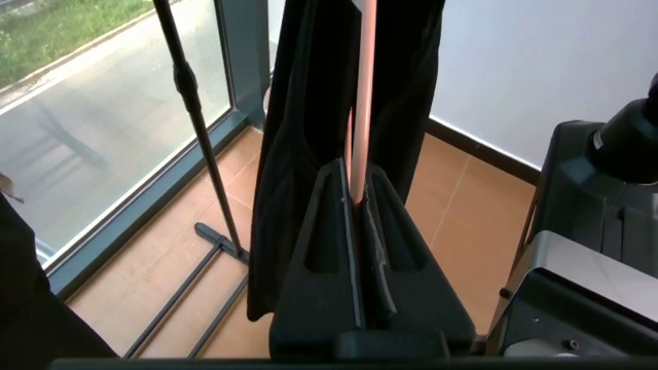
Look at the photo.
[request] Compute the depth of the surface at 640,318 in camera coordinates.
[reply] approximately 32.8 cm
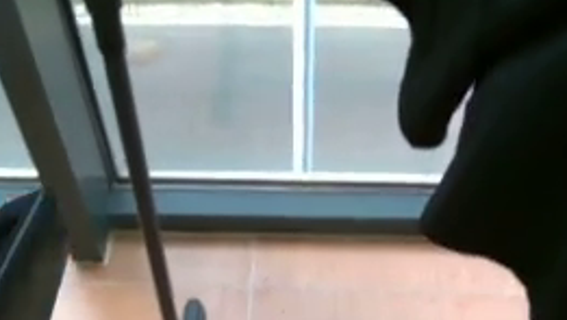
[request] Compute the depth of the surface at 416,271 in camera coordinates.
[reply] approximately 149.9 cm
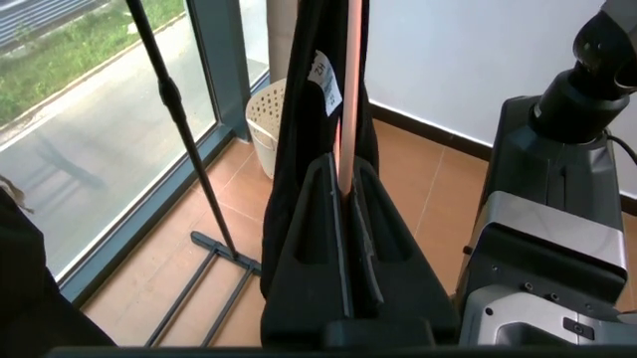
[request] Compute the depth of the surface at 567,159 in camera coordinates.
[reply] approximately 44.3 cm
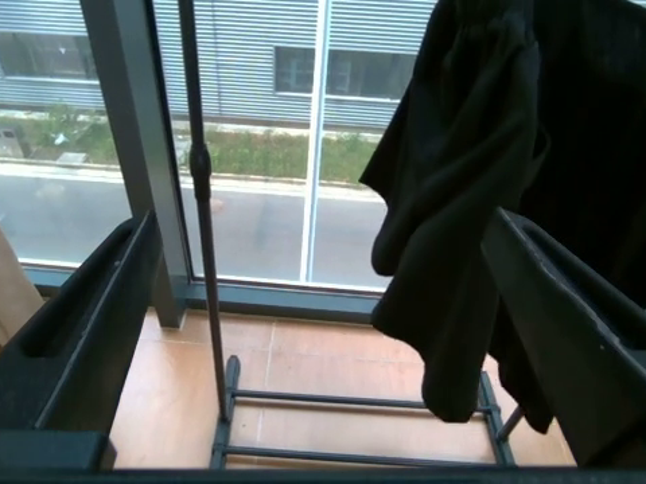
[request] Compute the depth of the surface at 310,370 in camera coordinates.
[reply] approximately 142.6 cm
